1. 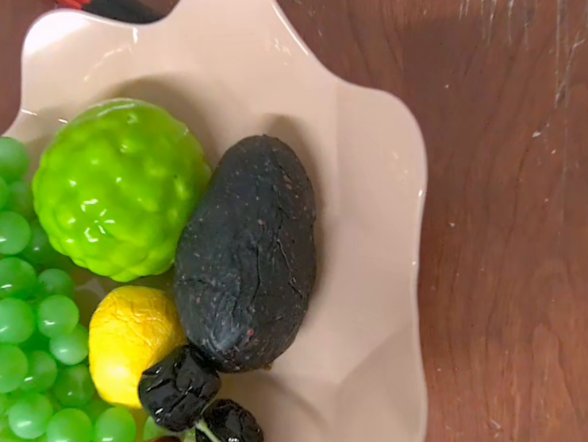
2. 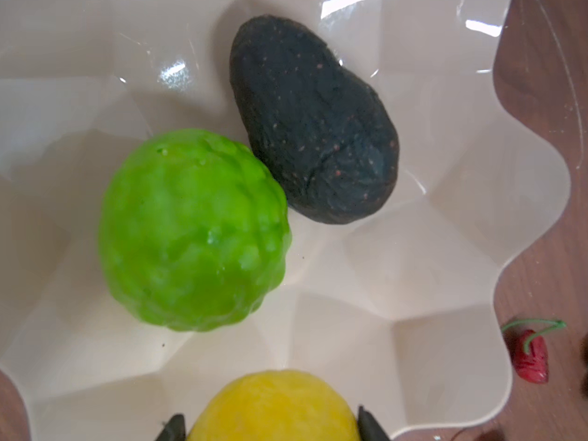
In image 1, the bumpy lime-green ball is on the left.
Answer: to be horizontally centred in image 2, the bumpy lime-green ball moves right.
